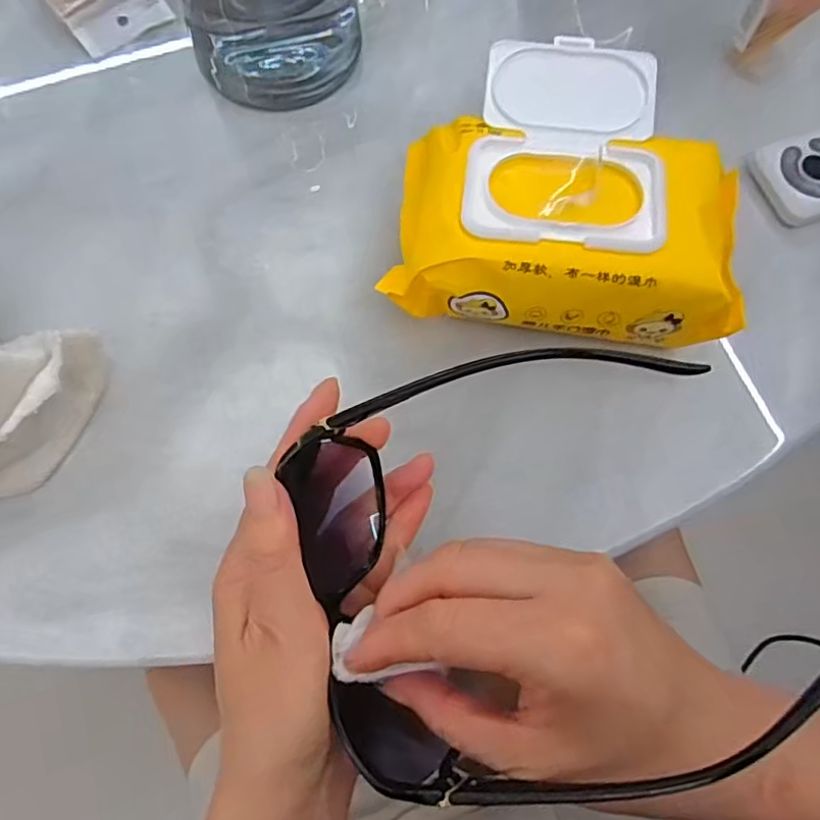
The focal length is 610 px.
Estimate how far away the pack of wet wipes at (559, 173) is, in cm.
32.6
